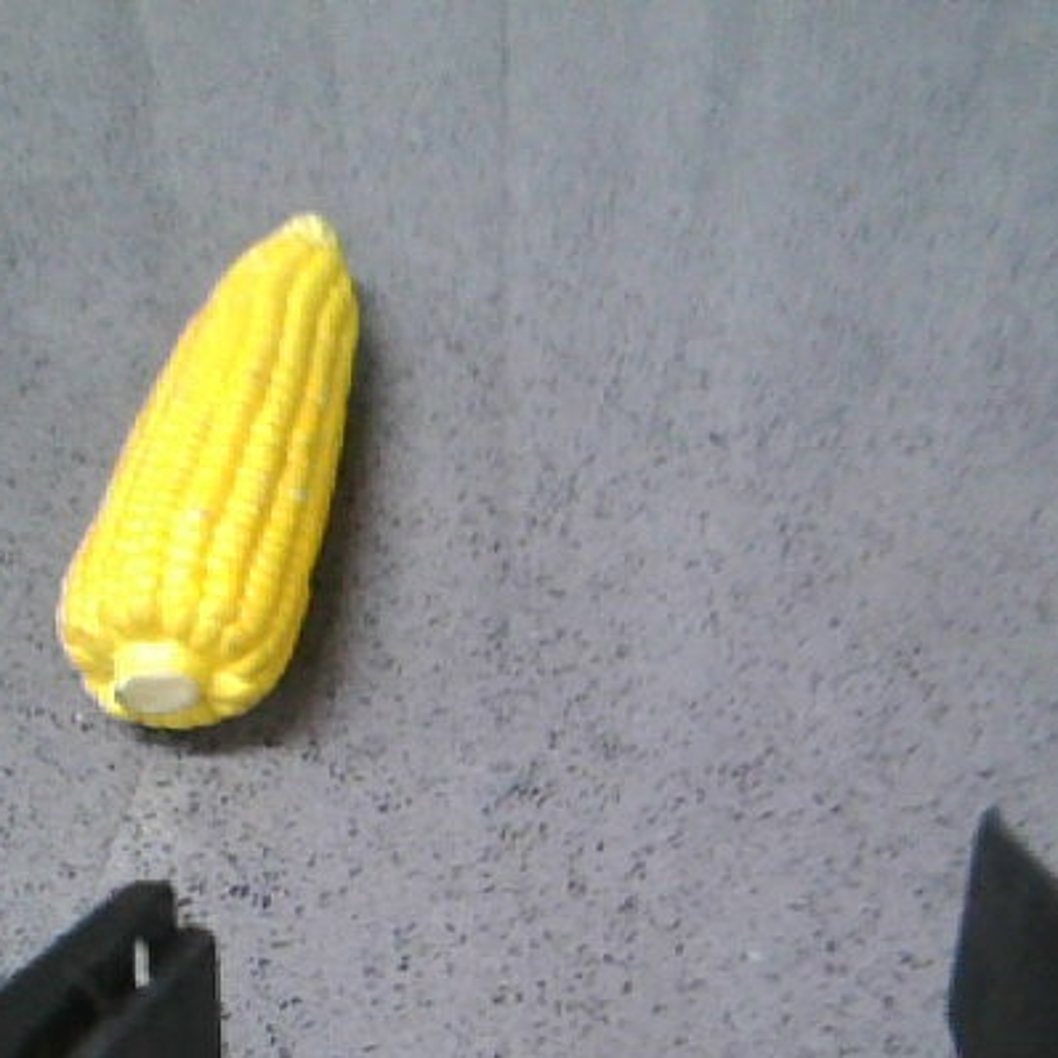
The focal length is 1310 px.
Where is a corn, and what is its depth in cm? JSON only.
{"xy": [184, 586], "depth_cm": 26.6}
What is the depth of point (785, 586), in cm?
33.5
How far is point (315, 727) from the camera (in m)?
0.30
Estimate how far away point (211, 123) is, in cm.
48.4
